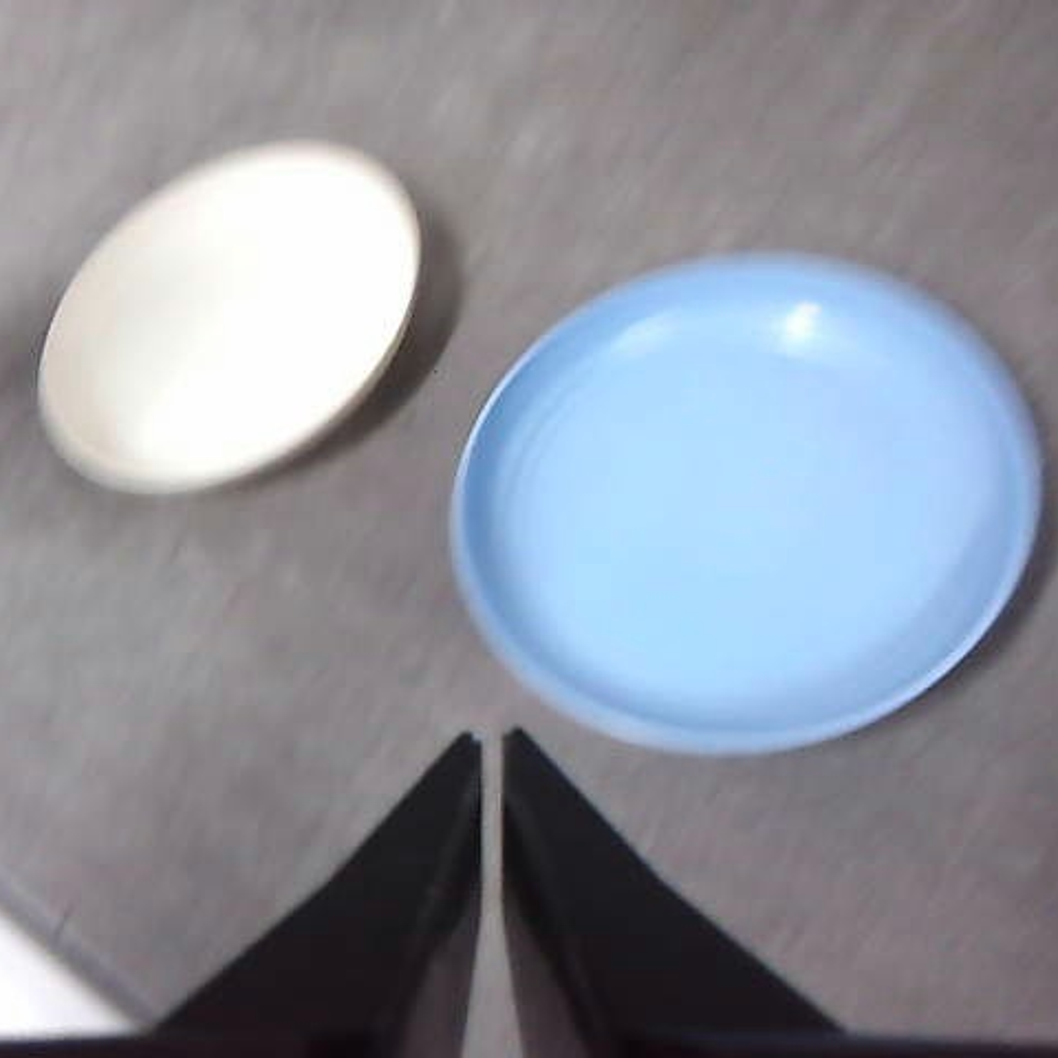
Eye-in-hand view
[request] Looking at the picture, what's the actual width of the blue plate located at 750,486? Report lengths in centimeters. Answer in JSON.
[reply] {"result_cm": 20.0}
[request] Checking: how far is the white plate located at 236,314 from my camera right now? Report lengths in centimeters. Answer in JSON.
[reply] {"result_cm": 50.0}
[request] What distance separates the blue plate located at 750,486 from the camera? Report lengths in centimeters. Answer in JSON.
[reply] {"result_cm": 37.3}
